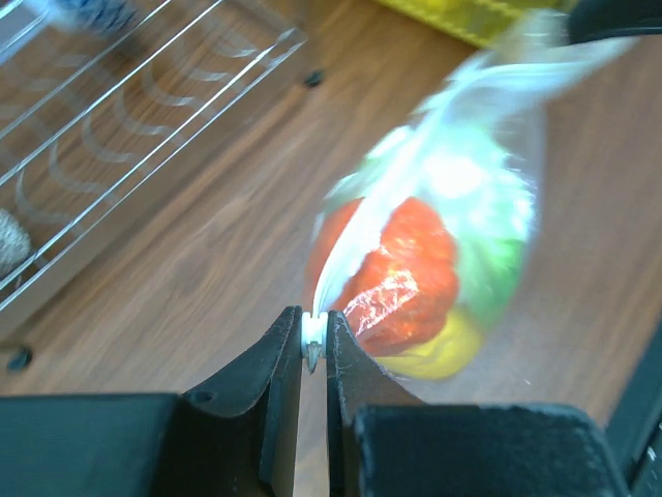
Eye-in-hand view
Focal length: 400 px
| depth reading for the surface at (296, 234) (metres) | 0.385 |
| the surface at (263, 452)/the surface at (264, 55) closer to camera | surface at (263, 452) |
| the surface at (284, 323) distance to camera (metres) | 0.127 |
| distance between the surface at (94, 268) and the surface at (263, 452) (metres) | 0.374 |
